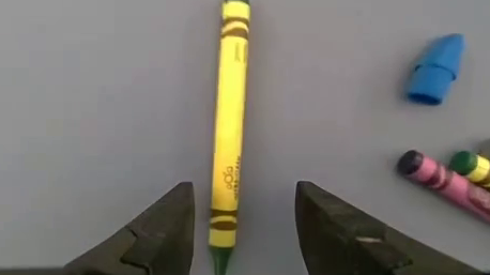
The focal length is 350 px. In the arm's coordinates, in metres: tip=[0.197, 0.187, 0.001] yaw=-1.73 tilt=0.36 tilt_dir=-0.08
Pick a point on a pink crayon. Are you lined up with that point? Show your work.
Pink crayon: pixel (469, 193)
Where the gripper would land: (248, 193)
Gap right in the image: about 0.070 m
Gap up in the image: about 0.001 m
Image right, in the arm's axes = (cos(yaw), sin(yaw)) = (cos(-1.73), sin(-1.73)) = (-0.159, -0.987)
Image up, in the arm's axes = (-sin(yaw), cos(yaw)) = (0.987, -0.159)
Move = gap right * image right + gap up * image up = 0.070 * (-0.159, -0.987) + 0.001 * (0.987, -0.159) = (-0.010, -0.069) m
Goal = tip + move = (0.197, 0.187) + (-0.010, -0.069) = (0.187, 0.118) m
Distance to move = sqrt((-0.010)^2 + (-0.069)^2) = 0.070 m
Lined up (within 0.02 m)? 0.070 >= 0.02, so no
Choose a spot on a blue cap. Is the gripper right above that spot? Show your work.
Blue cap: pixel (437, 67)
Where the gripper would land: (248, 193)
Gap right in the image: about 0.059 m
Gap up in the image: about 0.041 m
Image right, in the arm's axes = (cos(yaw), sin(yaw)) = (cos(-1.73), sin(-1.73)) = (-0.159, -0.987)
Image up, in the arm's axes = (-sin(yaw), cos(yaw)) = (0.987, -0.159)
Move = gap right * image right + gap up * image up = 0.059 * (-0.159, -0.987) + 0.041 * (0.987, -0.159) = (0.031, -0.065) m
Goal = tip + move = (0.197, 0.187) + (0.031, -0.065) = (0.228, 0.122) m
Distance to move = sqrt(0.031^2 + (-0.065)^2) = 0.072 m
Lined up (within 0.02 m)? 0.072 >= 0.02, so no
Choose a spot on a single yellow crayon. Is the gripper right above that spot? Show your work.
Single yellow crayon: pixel (230, 124)
Where the gripper would land: (248, 193)
Gap right in the image: about -0.007 m
Gap up in the image: about 0.023 m
Image right, in the arm's axes = (cos(yaw), sin(yaw)) = (cos(-1.73), sin(-1.73)) = (-0.159, -0.987)
Image up, in the arm's axes = (-sin(yaw), cos(yaw)) = (0.987, -0.159)
Move = gap right * image right + gap up * image up = -0.007 * (-0.159, -0.987) + 0.023 * (0.987, -0.159) = (0.024, 0.003) m
Goal = tip + move = (0.197, 0.187) + (0.024, 0.003) = (0.221, 0.190) m
Distance to move = sqrt(0.024^2 + 0.003^2) = 0.024 m
Lined up (within 0.02 m)? 0.024 >= 0.02, so no
